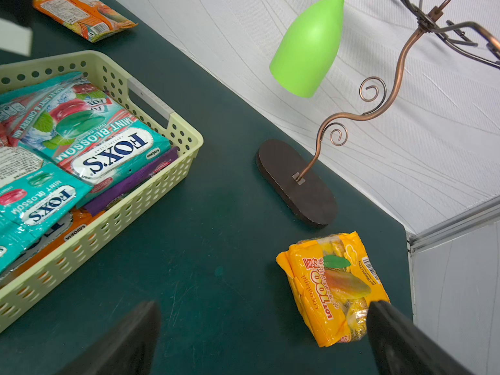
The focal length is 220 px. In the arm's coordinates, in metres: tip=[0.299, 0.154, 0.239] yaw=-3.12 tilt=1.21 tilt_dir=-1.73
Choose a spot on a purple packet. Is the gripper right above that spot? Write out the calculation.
Purple packet: at (115, 193)
Going straight down, the gripper lands at: (176, 358)
Error right in the picture ≈ -0.123 m
Error up in the picture ≈ 0.154 m
Picture right, in the arm's axes = (cos(yaw), sin(yaw)) = (cos(-3.12), sin(-3.12)) = (-1.000, -0.022)
Picture up, in the arm's axes = (-sin(yaw), cos(yaw)) = (0.022, -1.000)
Move = error right × picture right + error up × picture up = -0.123 × (-1.000, -0.022) + 0.154 × (0.022, -1.000) = (0.126, -0.151) m
New position = tip + move = (0.299, 0.154) + (0.126, -0.151) = (0.425, 0.003) m
Distance to move = √(0.126² + (-0.151)²) = 0.197 m
Lined up (within 0.02 m)? 0.197 ≥ 0.02, so no
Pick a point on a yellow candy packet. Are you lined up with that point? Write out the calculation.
Yellow candy packet: at (336, 285)
Going straight down, the gripper lands at: (176, 358)
Error right in the picture ≈ 0.215 m
Error up in the picture ≈ 0.093 m
Picture right, in the arm's axes = (cos(yaw), sin(yaw)) = (cos(-3.12), sin(-3.12)) = (-1.000, -0.022)
Picture up, in the arm's axes = (-sin(yaw), cos(yaw)) = (0.022, -1.000)
Move = error right × picture right + error up × picture up = 0.215 × (-1.000, -0.022) + 0.093 × (0.022, -1.000) = (-0.213, -0.098) m
New position = tip + move = (0.299, 0.154) + (-0.213, -0.098) = (0.086, 0.056) m
Distance to move = √((-0.213)² + (-0.098)²) = 0.234 m
Lined up (within 0.02 m)? 0.234 ≥ 0.02, so no
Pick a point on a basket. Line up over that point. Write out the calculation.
Basket: at (83, 61)
Going straight down, the gripper lands at: (176, 358)
Error right in the picture ≈ -0.225 m
Error up in the picture ≈ 0.310 m
Picture right, in the arm's axes = (cos(yaw), sin(yaw)) = (cos(-3.12), sin(-3.12)) = (-1.000, -0.022)
Picture up, in the arm's axes = (-sin(yaw), cos(yaw)) = (0.022, -1.000)
Move = error right × picture right + error up × picture up = -0.225 × (-1.000, -0.022) + 0.310 × (0.022, -1.000) = (0.232, -0.305) m
New position = tip + move = (0.299, 0.154) + (0.232, -0.305) = (0.531, -0.151) m
Distance to move = √(0.232² + (-0.305)²) = 0.383 m
Lined up already (within 0.02 m)? 0.383 ≥ 0.02, so no
